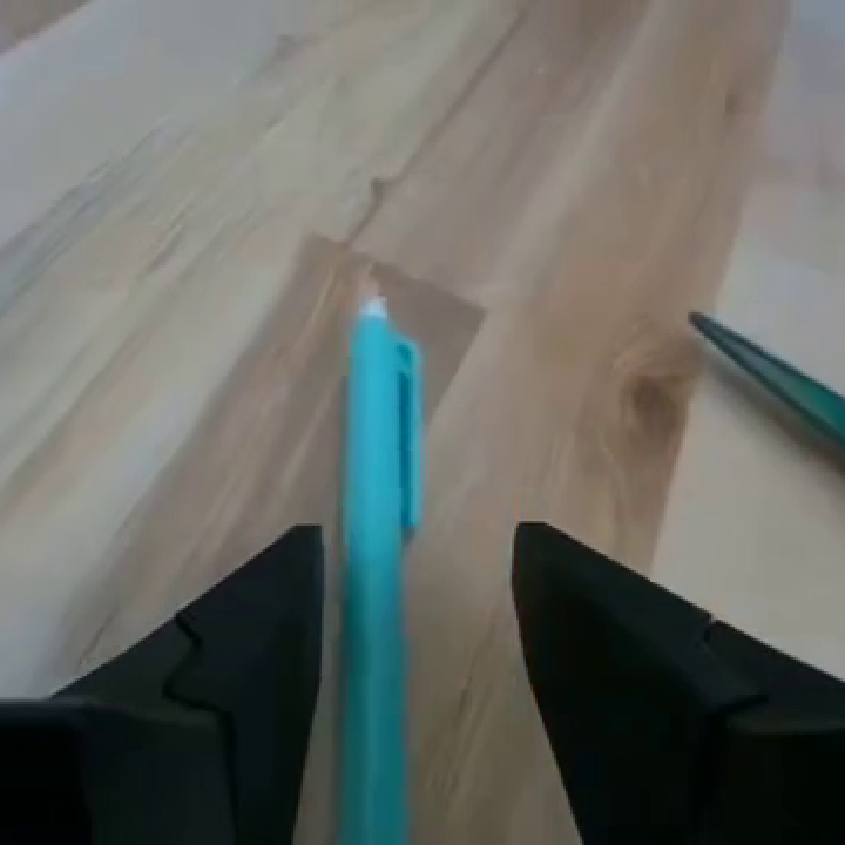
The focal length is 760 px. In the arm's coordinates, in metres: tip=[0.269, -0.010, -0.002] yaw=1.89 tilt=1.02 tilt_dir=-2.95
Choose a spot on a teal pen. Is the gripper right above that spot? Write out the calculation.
Teal pen: pixel (379, 541)
Where the gripper would land: (411, 587)
Offset right in the image ≈ -0.005 m
Offset up in the image ≈ 0.006 m
Image right, in the arm's axes = (cos(yaw), sin(yaw)) = (cos(1.89), sin(1.89)) = (-0.314, 0.949)
Image up, in the arm's axes = (-sin(yaw), cos(yaw)) = (-0.949, -0.314)
Move = offset right × image right + offset up × image up = -0.005 × (-0.314, 0.949) + 0.006 × (-0.949, -0.314) = (-0.004, -0.007) m
Goal = tip + move = (0.269, -0.010) + (-0.004, -0.007) = (0.265, -0.017) m
Length of the move = √((-0.004)² + (-0.007)²) = 0.008 m
Lined up (within 0.02 m)? 0.008 < 0.02, so yes
